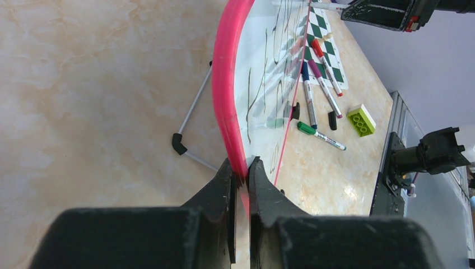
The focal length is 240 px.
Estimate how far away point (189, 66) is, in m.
0.324
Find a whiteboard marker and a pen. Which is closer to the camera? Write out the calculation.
Whiteboard marker: at (312, 115), depth ≈ 46.0 cm
Pen: at (312, 64), depth ≈ 51.3 cm
Comparison: 46.0 < 51.3
Closer: whiteboard marker
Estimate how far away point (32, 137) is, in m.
0.203
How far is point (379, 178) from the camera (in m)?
0.569
